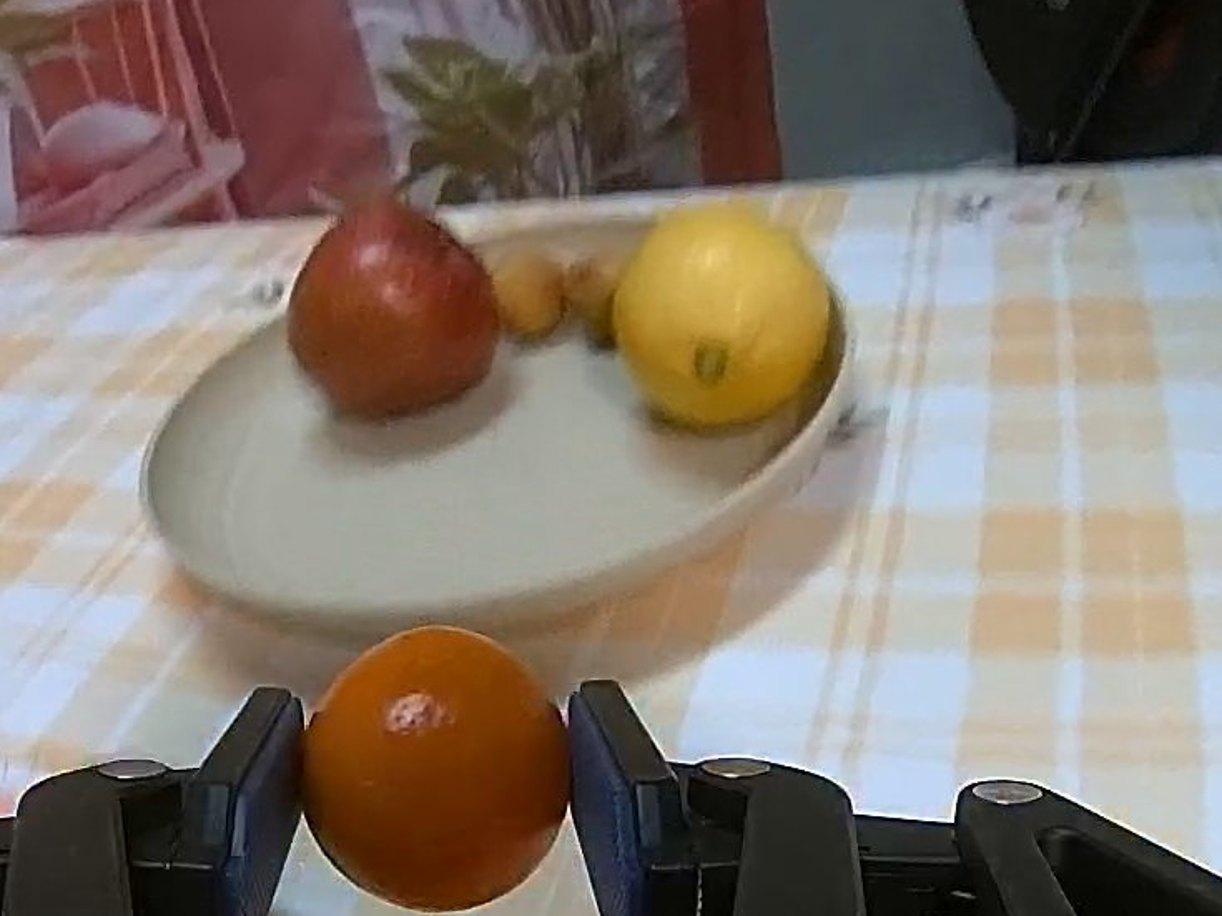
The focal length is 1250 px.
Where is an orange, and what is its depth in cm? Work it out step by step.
Location: (431, 742)
Edge pixels: (435, 627), (435, 910)
Size in the image = 910 - 627 = 283 px
Actual size ≈ 3.2 cm
Depth = focal length × actual size / size in the image = 1250 × 3.2 / 283 = 14.1 cm
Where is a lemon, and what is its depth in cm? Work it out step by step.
Location: (719, 306)
Edge pixels: (670, 212), (770, 412)
Size in the image = √((770 - 670)² + (412 - 212)²) = 224 px
Actual size ≈ 5.7 cm
Depth = focal length × actual size / size in the image = 1250 × 5.7 / 224 = 31.8 cm
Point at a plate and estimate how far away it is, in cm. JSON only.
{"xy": [542, 494], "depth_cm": 32.3}
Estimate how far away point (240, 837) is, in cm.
10.2
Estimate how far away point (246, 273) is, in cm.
52.8
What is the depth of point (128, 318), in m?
0.521
